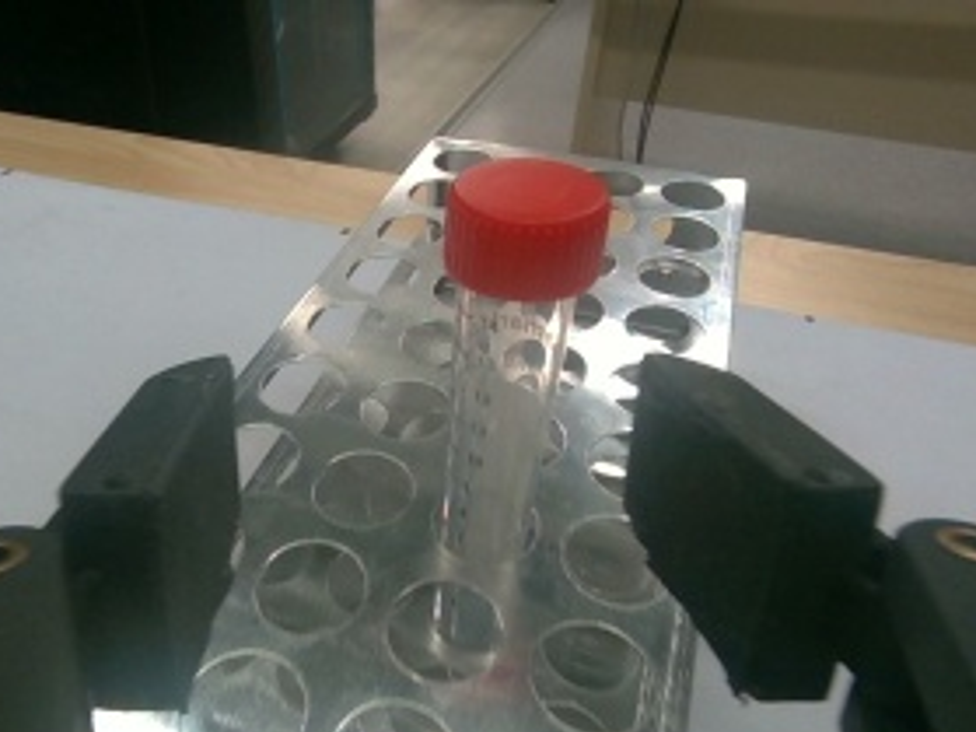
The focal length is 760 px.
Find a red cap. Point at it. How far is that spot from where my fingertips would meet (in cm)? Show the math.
Where the fingertips would meet: pixel (440, 464), depth ~ 11.2 cm
Red cap: pixel (526, 204), depth ~ 9.2 cm
Forward = object depth - fingertip depth = 9.2 - 11.2 = -2.0 cm
Right of the fingertips ~ 0.9 cm
Down from the fingertips ~ -3.2 cm
Total distance = sqrt(forward**2 + right**2 + down**2) = sqrt((-2.0)**2 + 0.9**2 + (-3.2)**2) = 3.9 cm
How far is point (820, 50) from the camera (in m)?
1.209
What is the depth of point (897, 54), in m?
1.173
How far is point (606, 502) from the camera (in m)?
0.141
